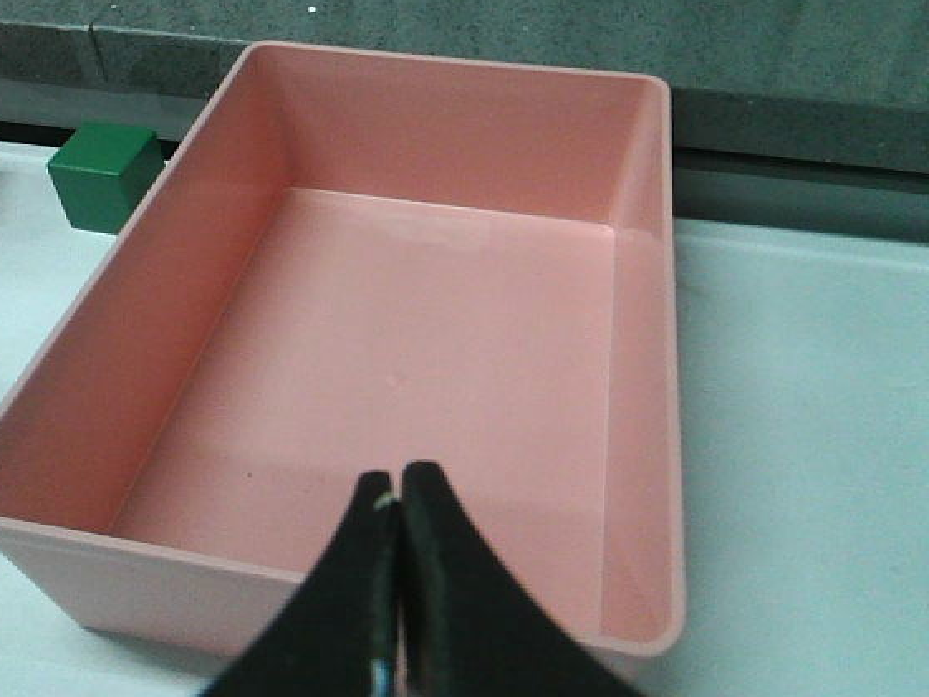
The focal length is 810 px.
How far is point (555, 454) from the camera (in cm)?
39.6
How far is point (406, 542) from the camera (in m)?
0.091
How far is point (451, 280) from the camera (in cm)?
48.0
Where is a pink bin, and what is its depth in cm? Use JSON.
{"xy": [389, 260], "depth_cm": 49.3}
